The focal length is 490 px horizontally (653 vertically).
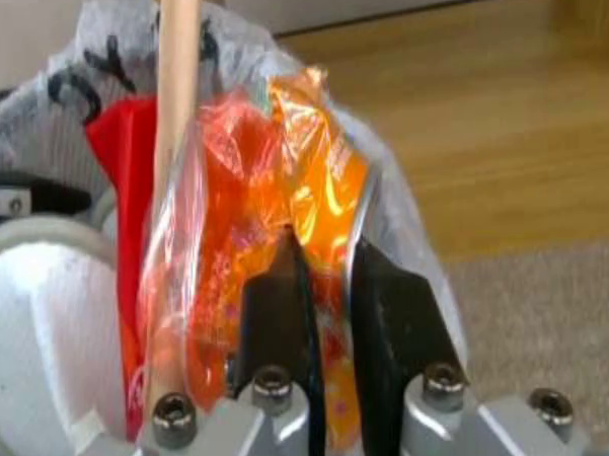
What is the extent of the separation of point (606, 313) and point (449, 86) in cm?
28.5

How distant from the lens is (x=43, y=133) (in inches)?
8.97

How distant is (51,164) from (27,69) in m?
0.877

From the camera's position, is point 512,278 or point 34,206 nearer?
point 34,206

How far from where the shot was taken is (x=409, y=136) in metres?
0.612

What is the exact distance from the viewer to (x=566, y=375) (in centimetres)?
48.5

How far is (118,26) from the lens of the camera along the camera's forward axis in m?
0.208

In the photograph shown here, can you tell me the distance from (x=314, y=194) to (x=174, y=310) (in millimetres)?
47

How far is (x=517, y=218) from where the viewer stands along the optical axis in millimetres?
584

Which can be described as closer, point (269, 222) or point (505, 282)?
point (269, 222)

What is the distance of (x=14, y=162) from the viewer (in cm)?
23.1

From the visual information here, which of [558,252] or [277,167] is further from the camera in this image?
[558,252]

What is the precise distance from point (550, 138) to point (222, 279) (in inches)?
21.43

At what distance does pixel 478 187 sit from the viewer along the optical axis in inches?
22.22

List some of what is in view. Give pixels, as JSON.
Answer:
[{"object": "crinkled orange packet", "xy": [311, 179]}]

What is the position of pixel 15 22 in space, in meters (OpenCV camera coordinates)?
(-0.556, -0.296, 0.929)

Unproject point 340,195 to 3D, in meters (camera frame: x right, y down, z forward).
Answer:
(0.010, -0.007, 0.141)

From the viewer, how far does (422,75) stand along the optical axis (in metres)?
0.699
